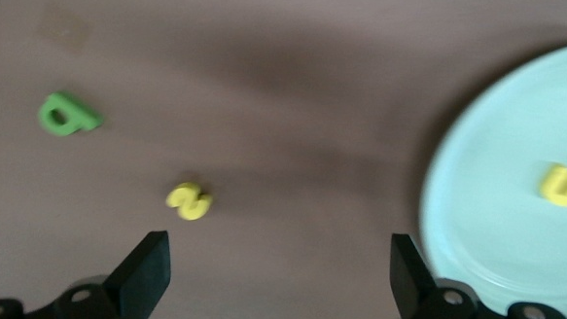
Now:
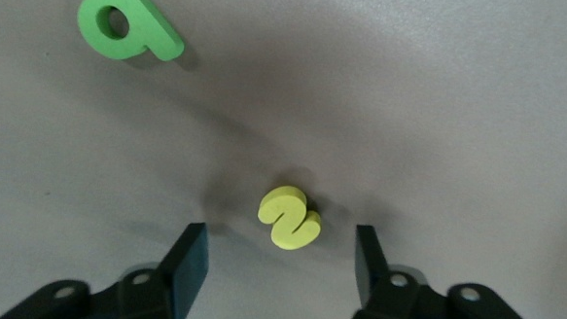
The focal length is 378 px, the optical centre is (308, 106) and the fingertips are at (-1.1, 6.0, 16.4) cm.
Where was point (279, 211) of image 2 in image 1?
[180, 198]
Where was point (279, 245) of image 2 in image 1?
[186, 218]
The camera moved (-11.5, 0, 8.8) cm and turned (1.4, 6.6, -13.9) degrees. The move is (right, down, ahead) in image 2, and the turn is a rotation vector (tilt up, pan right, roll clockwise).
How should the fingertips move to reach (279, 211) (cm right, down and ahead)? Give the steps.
In image 1: (180, 198)
Lens distortion: small
Corrected for the turn = (180, 198) rotated by (-1.4, -6.6, 13.9) degrees = (108, 172)
Disparity in x = 108 - 279 = -171 px
Pixels from centre = 108 - 308 = -200 px
Depth = (focal length × move right - pixels from centre × move ahead) / disparity = (378 × (-11.5) - (-200) × 8.8) / (-171) = (-4347 - (-1760)) / (-171) = -2587 / (-171) = 15.1 cm
Right of the camera = (x - centre x) × depth / focal length = (279 - 308) × 15.1 / 378 = -1.2 cm
Down from the camera = (y - centre y) × depth / focal length = (211 - 106) × 15.1 / 378 = 4.2 cm
From the fingertips = (right, down, depth) - fingertips = (-1.2, 4.2, 15.1) - (-1.1, 6.0, 16.4) = (-0.1, -1.8, -1.3) cm
Would the fingertips close on that exact spot? no
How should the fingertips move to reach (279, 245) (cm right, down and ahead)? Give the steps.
In image 1: (186, 218)
Lens distortion: small
Corrected for the turn = (186, 218) rotated by (-1.4, -6.6, 13.9) degrees = (109, 194)
Disparity in x = 109 - 279 = -170 px
Pixels from centre = 109 - 308 = -199 px
Depth = (focal length × move right - pixels from centre × move ahead) / disparity = (378 × (-11.5) - (-199) × 8.8) / (-170) = (-4347 - (-1751.2)) / (-170) = -2595.8 / (-170) = 15.3 cm
Right of the camera = (x - centre x) × depth / focal length = (279 - 308) × 15.3 / 378 = -1.2 cm
Down from the camera = (y - centre y) × depth / focal length = (245 - 106) × 15.3 / 378 = 5.6 cm
From the fingertips = (right, down, depth) - fingertips = (-1.2, 5.6, 15.3) - (-1.1, 6.0, 16.4) = (-0.1, -0.4, -1.1) cm
Would the fingertips close on that exact spot? yes
